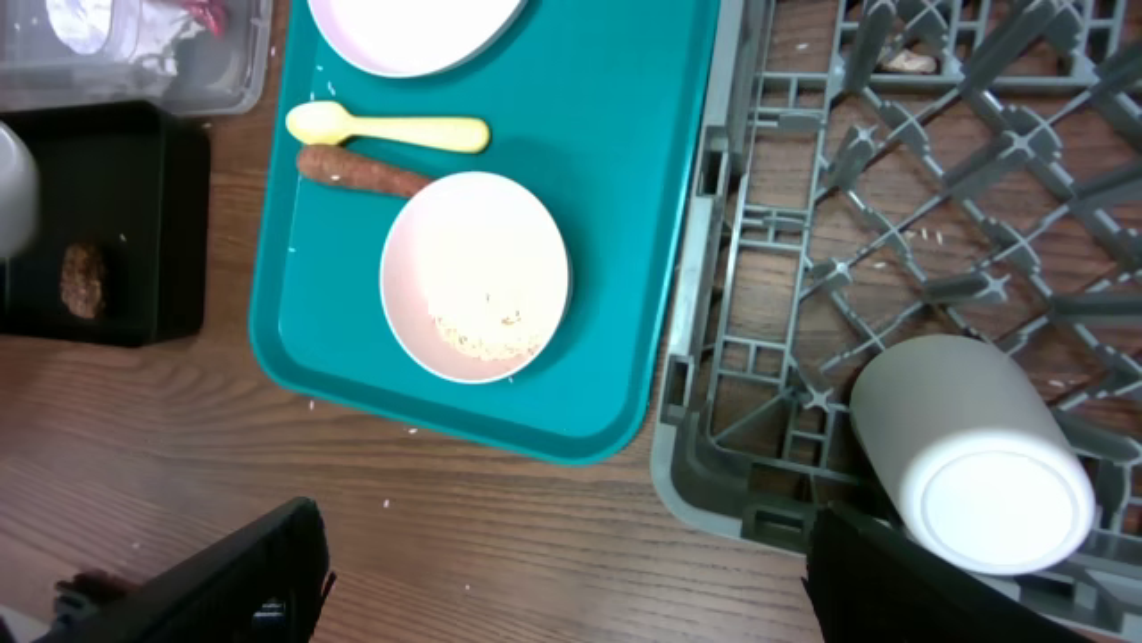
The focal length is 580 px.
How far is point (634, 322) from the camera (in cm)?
34.6
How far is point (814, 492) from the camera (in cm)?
29.6
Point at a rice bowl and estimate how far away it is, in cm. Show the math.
Location: (473, 277)
Edges: (475, 172), (475, 383)
Span in the image = 383 − 172 = 211 px
Actual span ≈ 12.0 cm
Distance from the camera = focal length × actual span / span in the image = 580 × 12.0 / 211 = 33.0 cm
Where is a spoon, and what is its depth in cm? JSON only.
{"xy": [386, 127], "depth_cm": 38.8}
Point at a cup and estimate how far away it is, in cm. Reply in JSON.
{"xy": [973, 445], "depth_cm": 19.6}
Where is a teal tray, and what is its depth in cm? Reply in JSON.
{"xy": [627, 213], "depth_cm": 34.7}
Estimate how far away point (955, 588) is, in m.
0.06
